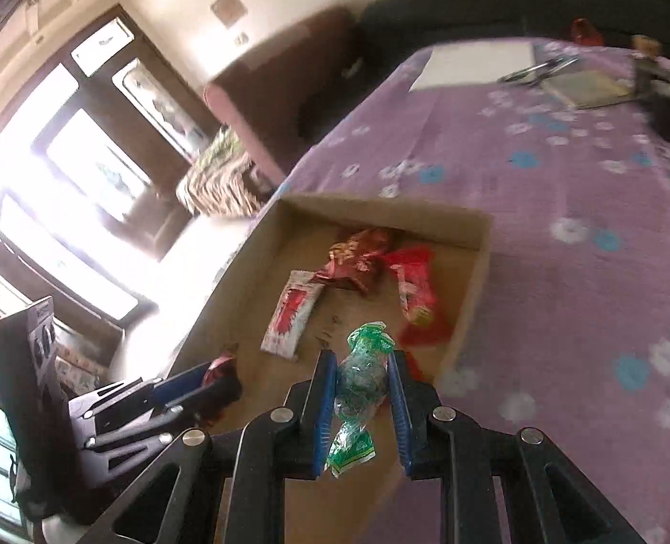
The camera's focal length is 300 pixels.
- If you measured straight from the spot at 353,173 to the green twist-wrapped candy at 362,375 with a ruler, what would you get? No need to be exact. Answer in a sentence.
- The segment joining the spot at 353,173 and the green twist-wrapped candy at 362,375 has a length of 243 millimetres.
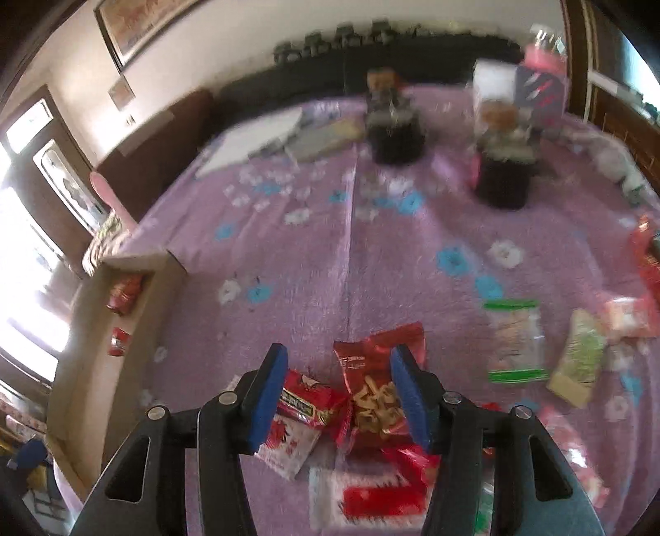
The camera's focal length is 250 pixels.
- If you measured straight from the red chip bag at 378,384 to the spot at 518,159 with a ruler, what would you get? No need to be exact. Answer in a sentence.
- The segment joining the red chip bag at 378,384 and the spot at 518,159 has a length of 192 millimetres.
